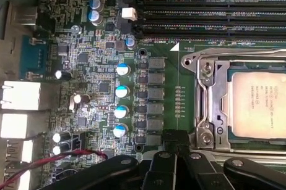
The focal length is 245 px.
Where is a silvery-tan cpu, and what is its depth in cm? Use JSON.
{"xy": [262, 103], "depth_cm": 15.7}
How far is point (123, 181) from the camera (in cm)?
9.7
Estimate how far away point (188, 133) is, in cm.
16.2
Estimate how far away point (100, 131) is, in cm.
16.8
